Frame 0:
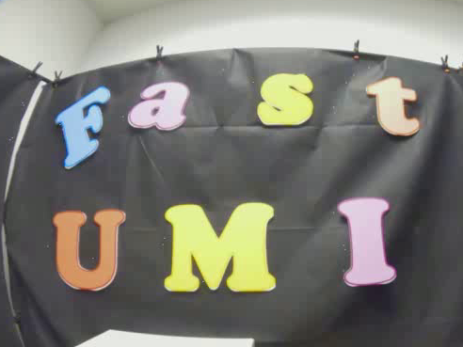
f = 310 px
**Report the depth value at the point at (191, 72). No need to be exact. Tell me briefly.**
Estimated at 46 inches.

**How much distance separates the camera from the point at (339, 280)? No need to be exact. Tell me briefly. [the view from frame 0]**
About 31 inches.

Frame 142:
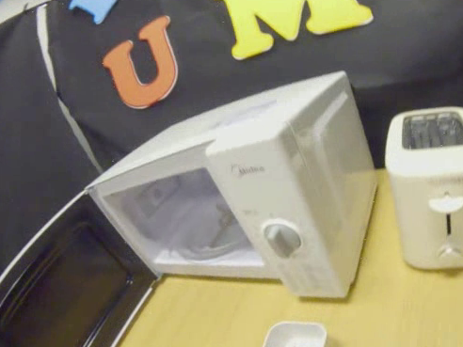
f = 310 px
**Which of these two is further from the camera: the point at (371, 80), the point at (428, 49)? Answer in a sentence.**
I think the point at (371, 80).

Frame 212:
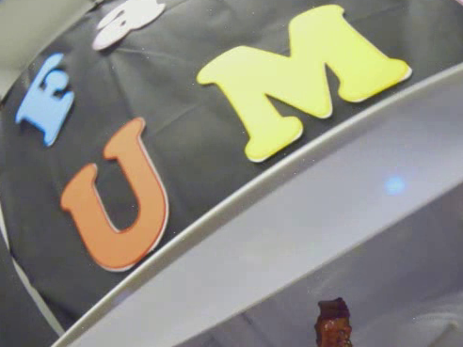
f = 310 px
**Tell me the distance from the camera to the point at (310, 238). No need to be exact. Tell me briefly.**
Roughly 3 inches.

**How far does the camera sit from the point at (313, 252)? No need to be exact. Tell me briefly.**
Depth: 3 inches.

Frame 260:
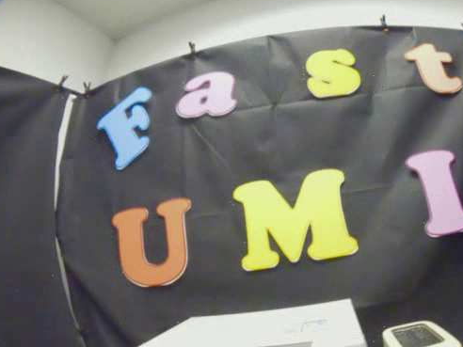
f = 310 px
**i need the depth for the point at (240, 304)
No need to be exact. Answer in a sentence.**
The depth is 32 inches.

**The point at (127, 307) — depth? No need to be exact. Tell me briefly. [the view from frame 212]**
Maybe 4 inches.

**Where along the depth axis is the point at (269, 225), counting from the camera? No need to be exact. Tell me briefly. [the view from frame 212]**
3 inches.

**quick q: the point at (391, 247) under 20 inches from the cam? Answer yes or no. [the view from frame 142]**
yes

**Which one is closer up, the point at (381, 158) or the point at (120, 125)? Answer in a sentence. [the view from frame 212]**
The closer one is the point at (381, 158).

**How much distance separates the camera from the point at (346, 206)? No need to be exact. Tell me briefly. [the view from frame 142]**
Somewhere near 13 inches.

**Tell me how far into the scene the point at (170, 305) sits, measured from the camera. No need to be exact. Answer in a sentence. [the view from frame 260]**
The depth is 34 inches.

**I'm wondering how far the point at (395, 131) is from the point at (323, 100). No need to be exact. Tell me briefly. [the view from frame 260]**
Just about 11 inches.

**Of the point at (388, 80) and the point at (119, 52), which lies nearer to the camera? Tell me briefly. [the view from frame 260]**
The point at (388, 80).

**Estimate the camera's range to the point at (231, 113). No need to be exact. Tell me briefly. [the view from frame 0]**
About 42 inches.

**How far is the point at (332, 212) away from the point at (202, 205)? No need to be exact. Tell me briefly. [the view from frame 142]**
17 inches

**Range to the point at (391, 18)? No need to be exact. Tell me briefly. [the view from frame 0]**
48 inches, roughly.

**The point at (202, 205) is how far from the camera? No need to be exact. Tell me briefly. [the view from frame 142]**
Around 27 inches.

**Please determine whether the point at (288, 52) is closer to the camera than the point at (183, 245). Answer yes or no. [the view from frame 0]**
no

